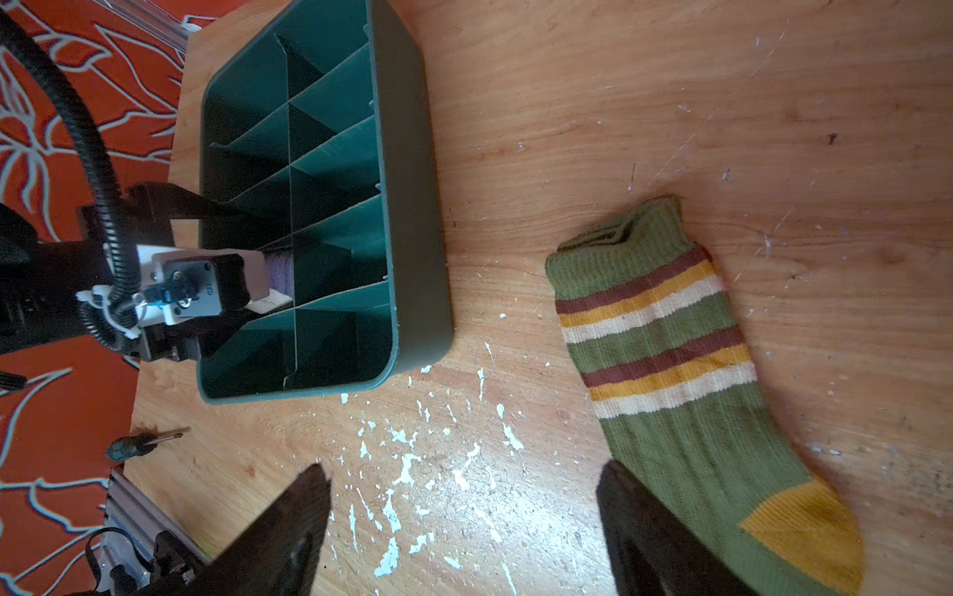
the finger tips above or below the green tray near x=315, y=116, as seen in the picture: Below.
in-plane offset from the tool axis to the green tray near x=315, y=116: Left 0.136 metres; up 0.080 metres.
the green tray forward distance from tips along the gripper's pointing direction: 0.287 metres.
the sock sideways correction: Right 0.113 metres.
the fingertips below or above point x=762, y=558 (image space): Above.
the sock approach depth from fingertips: 0.096 metres.
